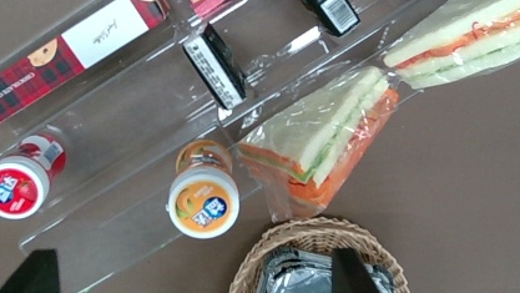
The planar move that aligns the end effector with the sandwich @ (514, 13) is twenty-one centimetres to the right and eight centimetres up.
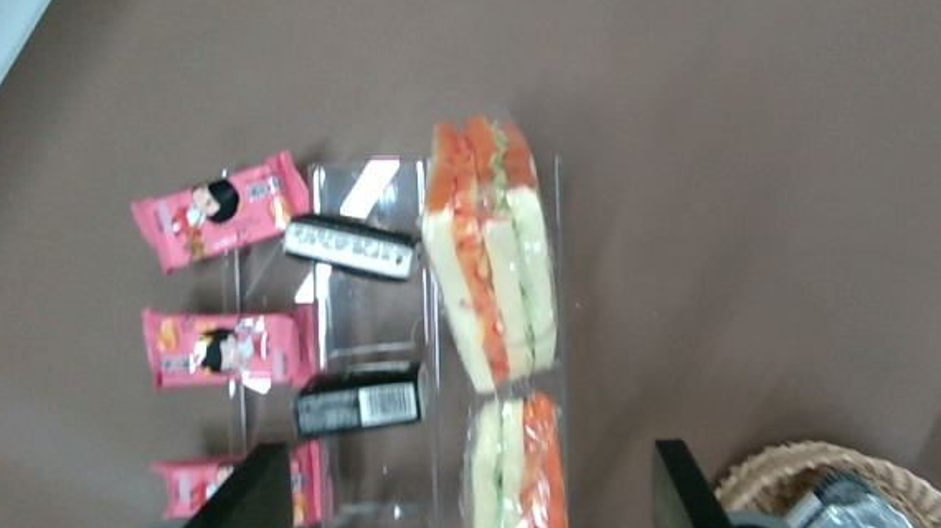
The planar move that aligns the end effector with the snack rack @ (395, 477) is nine centimetres to the left and nineteen centimetres down.
